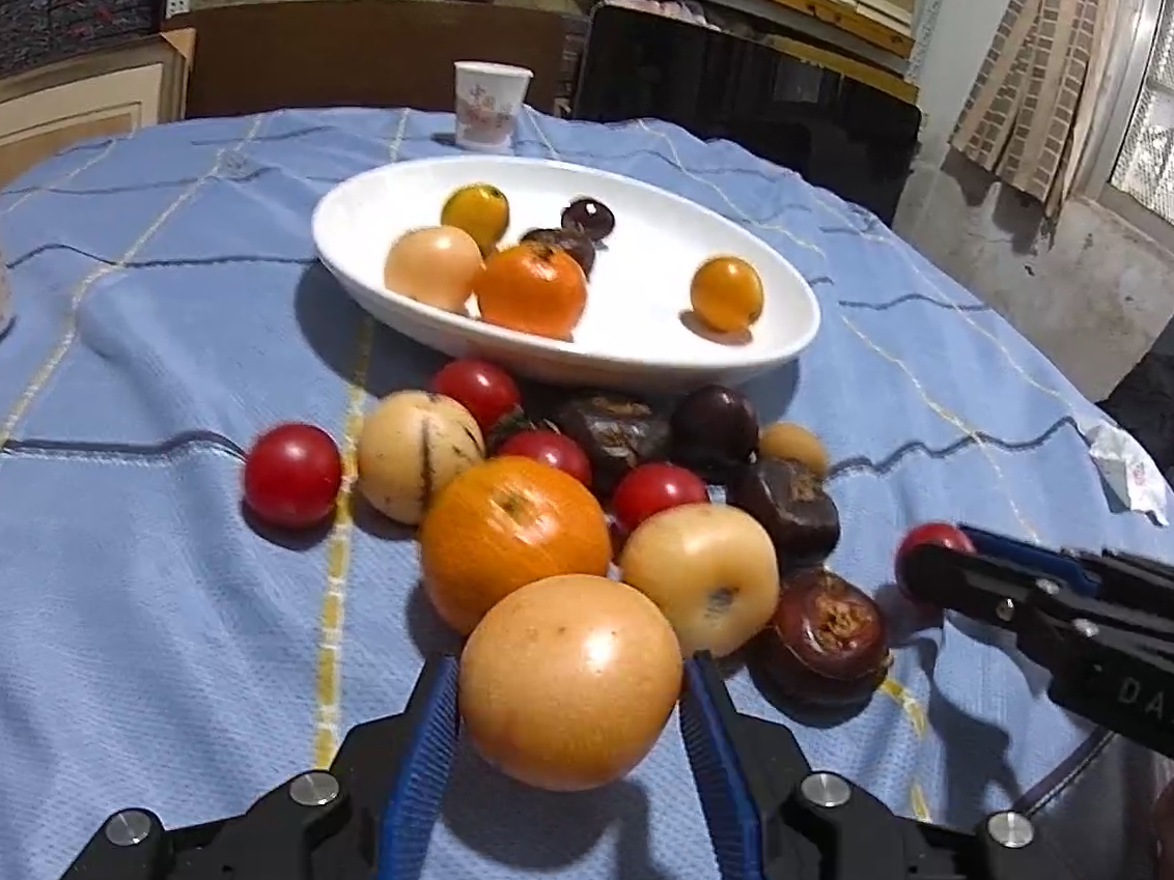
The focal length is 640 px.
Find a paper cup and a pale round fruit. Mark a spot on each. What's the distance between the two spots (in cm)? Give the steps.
Paper cup: pixel (486, 88), depth ≈ 48.3 cm
Pale round fruit: pixel (574, 663), depth ≈ 10.9 cm
Gap across the image ≈ 41.7 cm
Depth gap = 48.3 - 10.9 = 37.4 cm
Total distance = √(gap across the image² + depth gap²) = √(41.7² + 37.4²) = 56.0 cm
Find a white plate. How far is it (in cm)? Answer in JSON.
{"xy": [603, 355], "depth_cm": 20.8}
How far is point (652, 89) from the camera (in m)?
1.192
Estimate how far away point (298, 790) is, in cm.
7.3
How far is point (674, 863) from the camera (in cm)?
12.7
